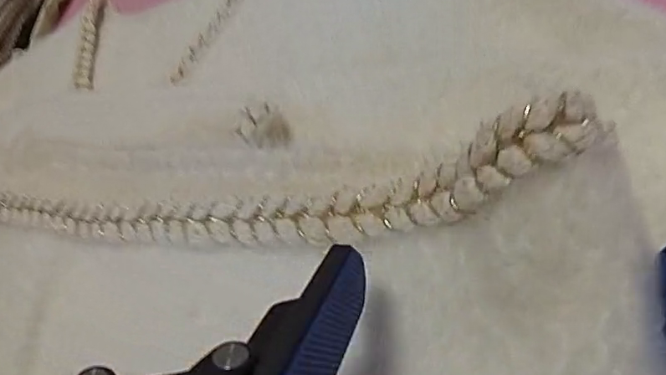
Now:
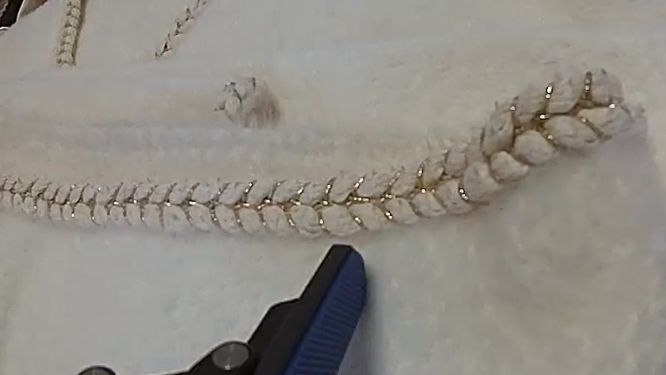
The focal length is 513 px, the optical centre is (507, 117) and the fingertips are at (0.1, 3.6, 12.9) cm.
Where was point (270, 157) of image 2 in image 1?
[282, 175]
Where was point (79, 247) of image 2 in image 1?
[106, 261]
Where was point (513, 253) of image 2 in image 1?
[498, 257]
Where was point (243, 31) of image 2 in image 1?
[255, 57]
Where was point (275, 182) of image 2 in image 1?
[286, 196]
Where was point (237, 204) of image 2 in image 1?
[252, 218]
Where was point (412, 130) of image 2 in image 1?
[412, 148]
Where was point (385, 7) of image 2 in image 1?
[388, 35]
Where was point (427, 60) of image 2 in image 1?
[429, 84]
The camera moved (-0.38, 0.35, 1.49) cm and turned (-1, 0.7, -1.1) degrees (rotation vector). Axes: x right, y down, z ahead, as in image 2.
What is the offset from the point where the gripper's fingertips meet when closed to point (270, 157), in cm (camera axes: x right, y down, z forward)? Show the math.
Match in image 1: (282, 175)
Lens distortion: too large to triangulate
Depth by eye ≈ 14.7 cm
Right of the camera ≈ -7.4 cm
Down from the camera ≈ 1.3 cm
Offset = (right, down, depth) − fingertips = (-7.4, 1.3, 14.7) − (0.1, 3.6, 12.9) = (-7.5, -2.3, 1.8) cm
Between the fingers? no
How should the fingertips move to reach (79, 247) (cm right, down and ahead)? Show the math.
Match in image 1: (106, 261)
Lens distortion: too large to triangulate
Depth by eye ≈ 14.0 cm
Right of the camera ≈ -16.4 cm
Down from the camera ≈ 5.0 cm
Offset = (right, down, depth) − fingertips = (-16.4, 5.0, 14.0) − (0.1, 3.6, 12.9) = (-16.5, 1.4, 1.1) cm
Between the fingers? no
